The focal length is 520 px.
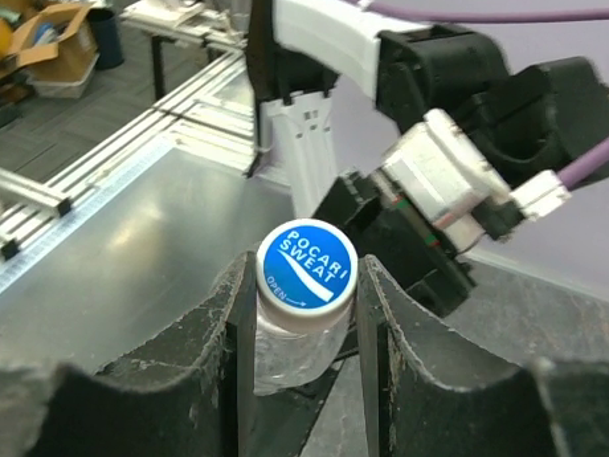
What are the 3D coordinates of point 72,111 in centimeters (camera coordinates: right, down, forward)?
(-112.4, -56.5, 249.9)

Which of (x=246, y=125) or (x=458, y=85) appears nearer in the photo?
(x=458, y=85)

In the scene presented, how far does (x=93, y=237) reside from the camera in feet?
2.68

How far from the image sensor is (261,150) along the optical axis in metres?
0.91

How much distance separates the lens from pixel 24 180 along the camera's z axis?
2.841 ft

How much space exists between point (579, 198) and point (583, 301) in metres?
0.16

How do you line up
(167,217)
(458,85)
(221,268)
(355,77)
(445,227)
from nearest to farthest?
(445,227) < (458,85) < (355,77) < (221,268) < (167,217)

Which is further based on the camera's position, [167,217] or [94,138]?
[94,138]

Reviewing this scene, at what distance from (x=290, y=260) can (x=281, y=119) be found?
43.3 cm

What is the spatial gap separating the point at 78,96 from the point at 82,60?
0.18 meters

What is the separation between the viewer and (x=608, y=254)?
2.647 feet

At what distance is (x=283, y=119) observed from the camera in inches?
21.72

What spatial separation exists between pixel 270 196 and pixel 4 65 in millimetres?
2142

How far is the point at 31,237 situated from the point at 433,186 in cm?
76.0

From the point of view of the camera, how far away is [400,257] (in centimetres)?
27.4

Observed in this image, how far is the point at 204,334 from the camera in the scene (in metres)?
0.09

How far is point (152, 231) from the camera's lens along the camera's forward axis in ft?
2.73

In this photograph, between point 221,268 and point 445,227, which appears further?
point 221,268

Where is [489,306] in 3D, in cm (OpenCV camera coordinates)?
(27.2, 11.4, 76.1)

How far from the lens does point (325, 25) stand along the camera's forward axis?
0.42 metres

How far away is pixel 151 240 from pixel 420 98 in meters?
0.59

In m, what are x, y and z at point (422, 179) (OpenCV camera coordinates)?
(0.049, -0.021, 0.215)

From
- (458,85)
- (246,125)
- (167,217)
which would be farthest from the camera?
(246,125)
